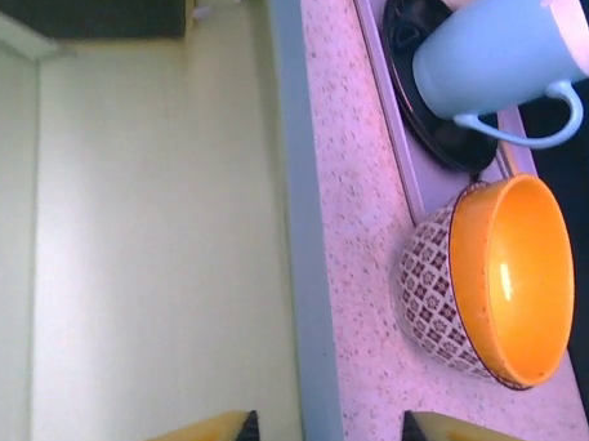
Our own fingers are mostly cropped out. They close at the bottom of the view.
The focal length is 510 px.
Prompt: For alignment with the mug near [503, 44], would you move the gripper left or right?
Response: right

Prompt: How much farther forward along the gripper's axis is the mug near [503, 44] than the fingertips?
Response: 27.2 cm

